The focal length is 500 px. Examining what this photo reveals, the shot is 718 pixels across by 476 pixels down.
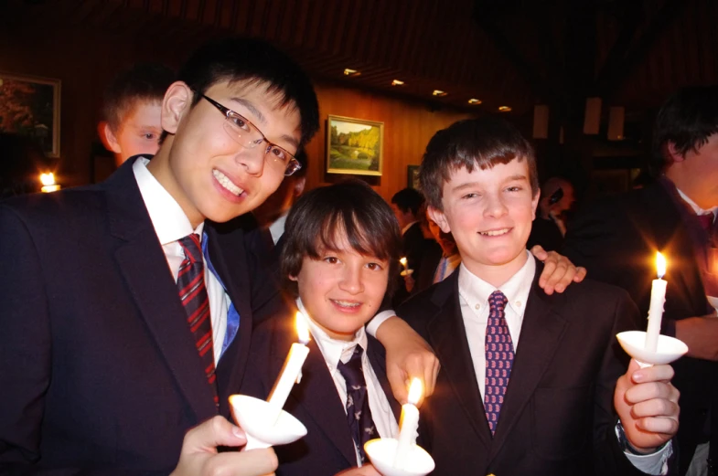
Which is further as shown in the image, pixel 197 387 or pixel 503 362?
pixel 503 362

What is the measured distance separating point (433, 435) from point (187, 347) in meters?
0.94

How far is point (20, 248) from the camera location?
3.67 feet

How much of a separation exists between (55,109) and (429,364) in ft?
16.7

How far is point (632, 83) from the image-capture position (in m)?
7.86

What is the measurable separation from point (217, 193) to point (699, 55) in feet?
26.7

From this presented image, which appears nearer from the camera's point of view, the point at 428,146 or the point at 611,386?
the point at 611,386

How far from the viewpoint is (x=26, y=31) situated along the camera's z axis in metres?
4.86

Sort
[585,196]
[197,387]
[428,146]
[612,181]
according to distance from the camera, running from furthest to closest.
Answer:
1. [612,181]
2. [585,196]
3. [428,146]
4. [197,387]

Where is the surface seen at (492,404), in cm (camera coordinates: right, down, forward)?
(47, 58, 174)

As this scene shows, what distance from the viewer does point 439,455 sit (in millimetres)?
1688

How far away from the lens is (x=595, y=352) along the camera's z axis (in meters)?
1.73

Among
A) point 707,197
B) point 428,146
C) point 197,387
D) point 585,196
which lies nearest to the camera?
point 197,387

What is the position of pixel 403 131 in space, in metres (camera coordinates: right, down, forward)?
(0.81, -1.92, 8.92)

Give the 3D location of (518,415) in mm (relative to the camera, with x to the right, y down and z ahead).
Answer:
(530, 591, 1653)

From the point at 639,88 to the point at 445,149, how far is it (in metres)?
7.39

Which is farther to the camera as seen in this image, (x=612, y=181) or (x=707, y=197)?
(x=612, y=181)

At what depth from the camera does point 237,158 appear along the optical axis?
4.91 ft

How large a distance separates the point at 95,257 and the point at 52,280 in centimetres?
12

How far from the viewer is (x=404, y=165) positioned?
902 centimetres

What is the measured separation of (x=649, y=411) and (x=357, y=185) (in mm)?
1403

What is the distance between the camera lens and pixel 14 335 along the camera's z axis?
107cm

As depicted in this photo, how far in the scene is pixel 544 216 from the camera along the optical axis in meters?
5.66
